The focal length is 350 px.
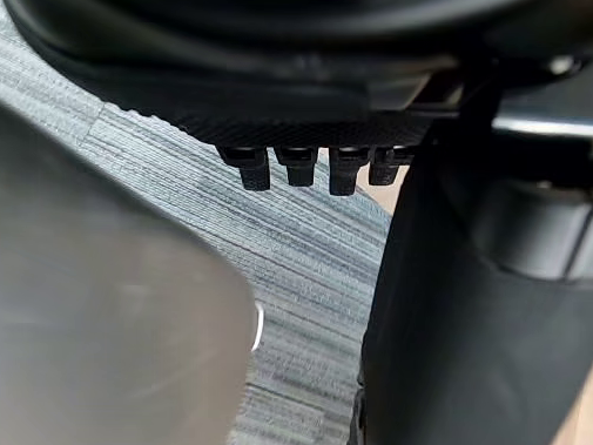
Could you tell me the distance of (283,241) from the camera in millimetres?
593

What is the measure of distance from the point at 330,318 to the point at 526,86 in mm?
580

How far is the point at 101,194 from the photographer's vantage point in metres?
0.12

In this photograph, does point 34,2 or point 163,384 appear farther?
point 163,384

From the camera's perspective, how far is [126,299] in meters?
0.12

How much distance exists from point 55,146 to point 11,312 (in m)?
0.05

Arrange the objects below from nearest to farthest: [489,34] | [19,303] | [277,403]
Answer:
[489,34] < [19,303] < [277,403]

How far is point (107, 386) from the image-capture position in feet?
0.37

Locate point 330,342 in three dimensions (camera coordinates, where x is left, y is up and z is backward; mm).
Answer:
(-59, -205, -588)

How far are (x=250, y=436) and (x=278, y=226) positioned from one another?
330 millimetres

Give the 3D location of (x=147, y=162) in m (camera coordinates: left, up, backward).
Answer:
(0.220, 0.088, -0.544)

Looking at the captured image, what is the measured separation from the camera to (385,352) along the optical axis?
6.3cm

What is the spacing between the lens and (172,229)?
14.0 cm

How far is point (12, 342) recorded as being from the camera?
9.6 centimetres

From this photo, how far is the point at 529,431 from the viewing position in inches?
2.10

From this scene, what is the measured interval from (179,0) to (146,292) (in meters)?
0.10

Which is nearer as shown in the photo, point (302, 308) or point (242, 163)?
point (242, 163)

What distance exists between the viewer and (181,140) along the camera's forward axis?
56.7cm

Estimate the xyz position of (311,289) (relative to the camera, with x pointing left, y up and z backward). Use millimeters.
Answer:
(-27, -115, -594)

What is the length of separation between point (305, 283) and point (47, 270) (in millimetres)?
504

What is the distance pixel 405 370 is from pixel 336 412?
0.59 metres

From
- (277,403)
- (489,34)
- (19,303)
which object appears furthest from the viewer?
(277,403)

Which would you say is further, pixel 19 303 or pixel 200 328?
pixel 200 328
